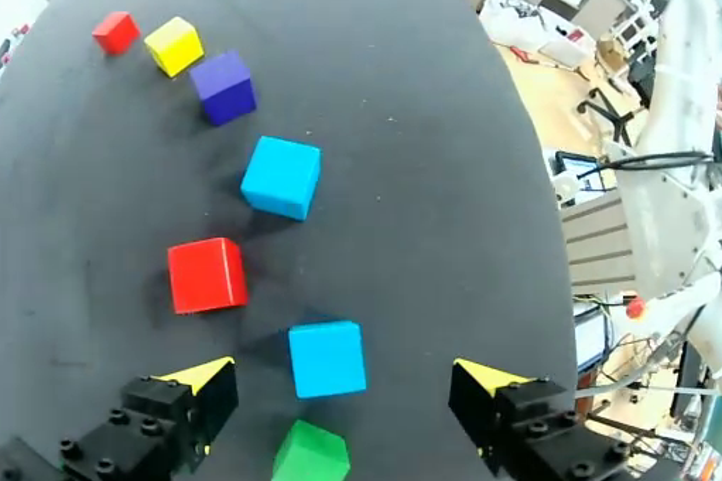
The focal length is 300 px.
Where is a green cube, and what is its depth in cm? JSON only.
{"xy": [310, 461], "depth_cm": 11.3}
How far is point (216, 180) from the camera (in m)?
0.157
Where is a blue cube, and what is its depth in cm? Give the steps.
Location: (328, 360)
Endpoints: (291, 363), (364, 356)
Apparent size = sqrt((364 - 291)**2 + (363 - 356)**2) = 73 px
True size ~ 3.2 cm
Distance from the camera = focal length * true size / apparent size = 300 * 3.2 / 73 = 13.2 cm
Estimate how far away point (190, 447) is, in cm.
6.1
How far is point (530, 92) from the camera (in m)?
1.150
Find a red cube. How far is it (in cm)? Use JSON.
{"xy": [206, 275], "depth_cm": 12.1}
